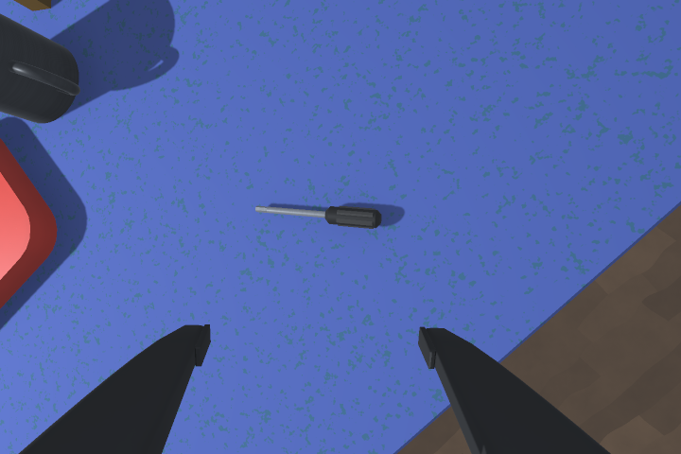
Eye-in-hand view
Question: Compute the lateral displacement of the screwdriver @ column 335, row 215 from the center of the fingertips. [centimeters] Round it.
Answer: That's 2cm to the right.

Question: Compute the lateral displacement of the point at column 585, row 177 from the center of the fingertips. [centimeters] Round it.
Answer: That's 19cm to the right.

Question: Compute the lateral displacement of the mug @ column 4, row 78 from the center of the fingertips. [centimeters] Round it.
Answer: That's 25cm to the left.

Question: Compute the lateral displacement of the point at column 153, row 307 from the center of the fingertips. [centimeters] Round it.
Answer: That's 14cm to the left.

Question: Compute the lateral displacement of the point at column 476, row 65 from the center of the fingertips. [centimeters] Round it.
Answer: That's 12cm to the right.

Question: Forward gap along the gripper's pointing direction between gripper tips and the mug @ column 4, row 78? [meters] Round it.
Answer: Still 0.26m.

